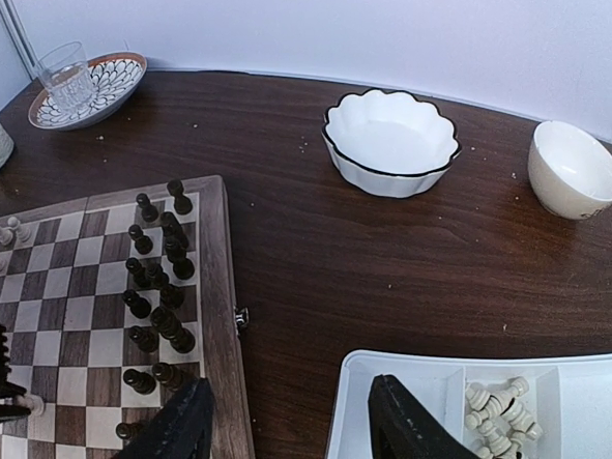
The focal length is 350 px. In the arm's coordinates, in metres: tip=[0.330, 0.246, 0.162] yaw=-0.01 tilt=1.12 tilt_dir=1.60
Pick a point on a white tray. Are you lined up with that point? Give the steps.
White tray: pixel (440, 385)
Going straight down, the gripper lands at: (308, 431)
Gap right in the picture ~ 0.097 m
Gap up in the picture ~ 0.024 m
Picture right, in the arm's axes = (cos(yaw), sin(yaw)) = (cos(-0.01), sin(-0.01)) = (1.000, -0.010)
Picture up, in the arm's axes = (-sin(yaw), cos(yaw)) = (0.010, 1.000)
Move = gap right * picture right + gap up * picture up = 0.097 * (1.000, -0.010) + 0.024 * (0.010, 1.000) = (0.097, 0.023) m
Goal = tip + move = (0.330, 0.246) + (0.097, 0.023) = (0.427, 0.269) m
Length of the move = sqrt(0.097**2 + 0.023**2) = 0.100 m
Lined up (within 0.02 m)? 0.100 >= 0.02, so no
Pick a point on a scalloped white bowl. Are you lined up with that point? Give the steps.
Scalloped white bowl: pixel (391, 145)
Going straight down, the gripper lands at: (308, 431)
Gap right in the picture ~ 0.104 m
Gap up in the picture ~ 0.274 m
Picture right, in the arm's axes = (cos(yaw), sin(yaw)) = (cos(-0.01), sin(-0.01)) = (1.000, -0.010)
Picture up, in the arm's axes = (-sin(yaw), cos(yaw)) = (0.010, 1.000)
Move = gap right * picture right + gap up * picture up = 0.104 * (1.000, -0.010) + 0.274 * (0.010, 1.000) = (0.107, 0.273) m
Goal = tip + move = (0.330, 0.246) + (0.107, 0.273) = (0.437, 0.519) m
Length of the move = sqrt(0.107**2 + 0.273**2) = 0.293 m
Lined up (within 0.02 m)? 0.293 >= 0.02, so no
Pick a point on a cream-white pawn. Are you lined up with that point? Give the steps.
Cream-white pawn: pixel (3, 233)
Going straight down, the gripper lands at: (308, 431)
Gap right in the picture ~ -0.307 m
Gap up in the picture ~ 0.149 m
Picture right, in the arm's axes = (cos(yaw), sin(yaw)) = (cos(-0.01), sin(-0.01)) = (1.000, -0.010)
Picture up, in the arm's axes = (-sin(yaw), cos(yaw)) = (0.010, 1.000)
Move = gap right * picture right + gap up * picture up = -0.307 * (1.000, -0.010) + 0.149 * (0.010, 1.000) = (-0.306, 0.152) m
Goal = tip + move = (0.330, 0.246) + (-0.306, 0.152) = (0.024, 0.398) m
Length of the move = sqrt((-0.306)**2 + 0.152**2) = 0.342 m
Lined up (within 0.02 m)? 0.342 >= 0.02, so no
